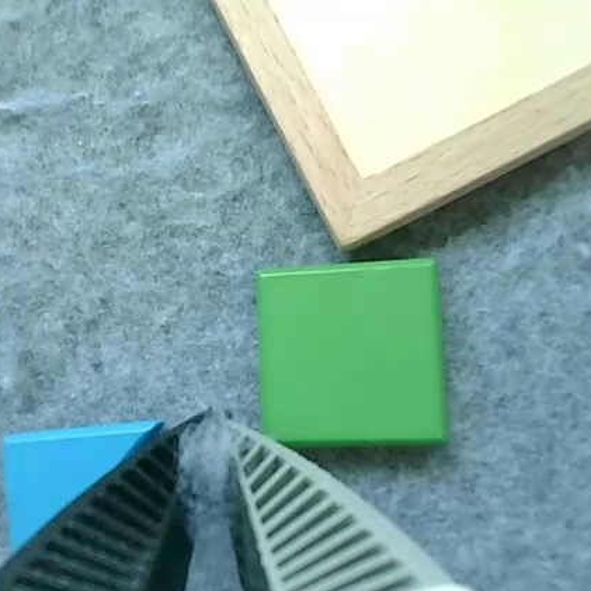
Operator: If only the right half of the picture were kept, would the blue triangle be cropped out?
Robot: Yes.
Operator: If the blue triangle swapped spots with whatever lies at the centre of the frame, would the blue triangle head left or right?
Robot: Right.
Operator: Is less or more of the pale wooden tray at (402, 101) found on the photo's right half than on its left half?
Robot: More.
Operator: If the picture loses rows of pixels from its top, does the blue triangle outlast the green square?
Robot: Yes.
